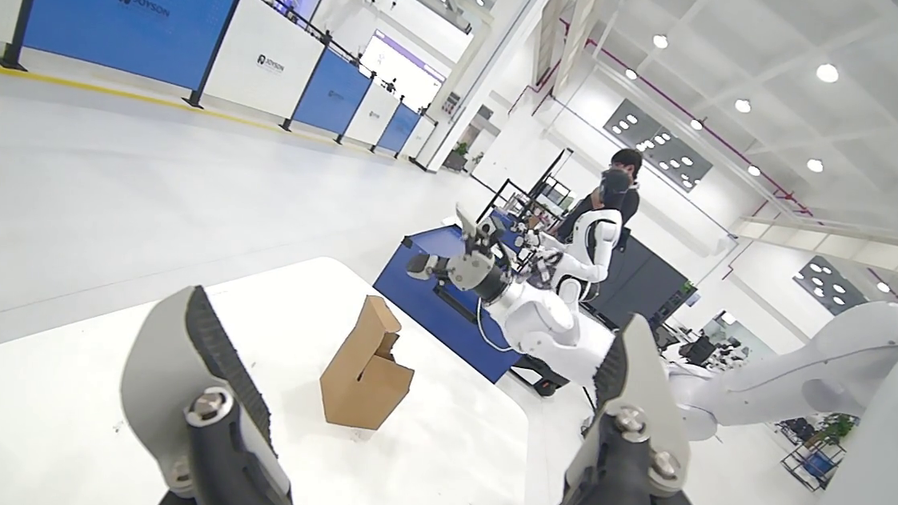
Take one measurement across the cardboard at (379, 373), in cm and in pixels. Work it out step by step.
Real size ≈ 10.8 cm
Endpoints: (338, 350), (408, 390)
Size in pixels = sqrt((408 - 338)^2 + (390 - 350)^2) = 81 px
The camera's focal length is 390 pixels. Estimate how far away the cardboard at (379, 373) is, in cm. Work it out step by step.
Depth = focal length * real size / size in pixels = 390 * 10.8 / 81 = 52.0 cm
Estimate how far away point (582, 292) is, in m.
2.507
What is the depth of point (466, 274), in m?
0.608
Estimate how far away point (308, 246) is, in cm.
250.7
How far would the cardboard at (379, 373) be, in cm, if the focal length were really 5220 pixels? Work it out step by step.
Depth = focal length * real size / size in pixels = 5220 * 10.8 / 81 = 696.0 cm
